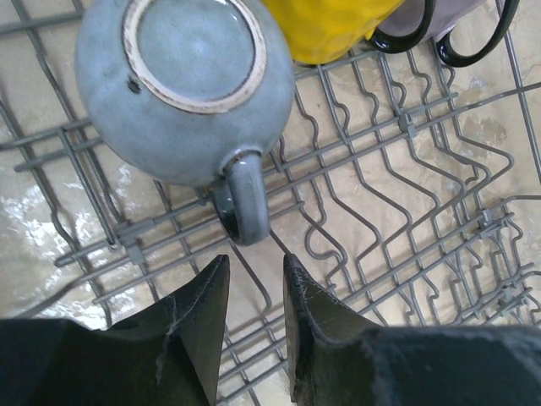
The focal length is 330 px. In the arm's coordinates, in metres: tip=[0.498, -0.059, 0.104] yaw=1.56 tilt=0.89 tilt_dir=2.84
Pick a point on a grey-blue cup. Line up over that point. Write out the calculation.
Grey-blue cup: at (187, 80)
Spot straight below the gripper: (219, 243)
Gap right in the picture ≈ -0.033 m
Gap up in the picture ≈ 0.072 m
Picture right, in the arm's axes = (cos(yaw), sin(yaw)) = (cos(1.56), sin(1.56)) = (0.011, 1.000)
Picture up, in the arm's axes = (-sin(yaw), cos(yaw)) = (-1.000, 0.011)
Move = gap right × picture right + gap up × picture up = -0.033 × (0.011, 1.000) + 0.072 × (-1.000, 0.011) = (-0.072, -0.032) m
Target = tip + move = (0.498, -0.059) + (-0.072, -0.032) = (0.426, -0.091) m
Length of the move = √((-0.072)² + (-0.032)²) = 0.079 m
Lined up before moving (within 0.02 m)? 0.079 ≥ 0.02, so no
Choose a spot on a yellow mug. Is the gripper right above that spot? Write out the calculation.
Yellow mug: at (322, 29)
Spot straight below the gripper: (219, 243)
Gap right in the picture ≈ 0.049 m
Gap up in the picture ≈ 0.130 m
Picture right, in the arm's axes = (cos(yaw), sin(yaw)) = (cos(1.56), sin(1.56)) = (0.011, 1.000)
Picture up, in the arm's axes = (-sin(yaw), cos(yaw)) = (-1.000, 0.011)
Move = gap right × picture right + gap up × picture up = 0.049 × (0.011, 1.000) + 0.130 × (-1.000, 0.011) = (-0.129, 0.050) m
Target = tip + move = (0.498, -0.059) + (-0.129, 0.050) = (0.369, -0.009) m
Length of the move = √((-0.129)² + 0.050²) = 0.138 m
Lined up (within 0.02 m)? 0.138 ≥ 0.02, so no
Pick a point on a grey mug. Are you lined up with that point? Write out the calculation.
Grey mug: at (407, 17)
Spot straight below the gripper: (219, 243)
Gap right in the picture ≈ 0.120 m
Gap up in the picture ≈ 0.157 m
Picture right, in the arm's axes = (cos(yaw), sin(yaw)) = (cos(1.56), sin(1.56)) = (0.011, 1.000)
Picture up, in the arm's axes = (-sin(yaw), cos(yaw)) = (-1.000, 0.011)
Move = gap right × picture right + gap up × picture up = 0.120 × (0.011, 1.000) + 0.157 × (-1.000, 0.011) = (-0.156, 0.122) m
Target = tip + move = (0.498, -0.059) + (-0.156, 0.122) = (0.342, 0.063) m
Length of the move = √((-0.156)² + 0.122²) = 0.198 m
Lined up (within 0.02 m)? 0.198 ≥ 0.02, so no
